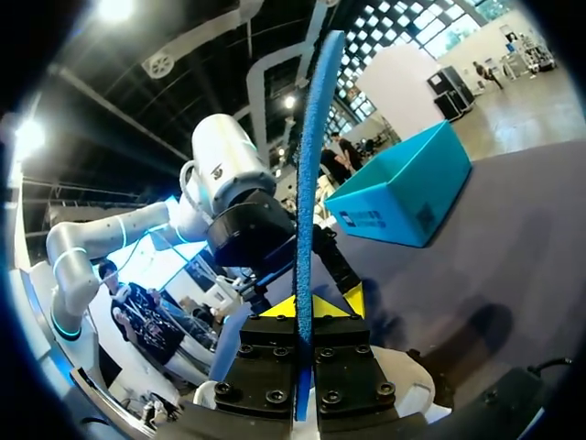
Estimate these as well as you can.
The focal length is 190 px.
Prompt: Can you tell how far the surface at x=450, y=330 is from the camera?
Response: 0.150 meters

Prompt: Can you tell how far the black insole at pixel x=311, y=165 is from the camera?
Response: 0.071 meters

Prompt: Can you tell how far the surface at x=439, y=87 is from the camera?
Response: 3.180 meters

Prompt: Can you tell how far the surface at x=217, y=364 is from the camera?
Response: 0.440 meters

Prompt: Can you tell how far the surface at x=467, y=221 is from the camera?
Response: 0.256 meters

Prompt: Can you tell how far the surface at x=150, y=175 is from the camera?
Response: 4.451 meters

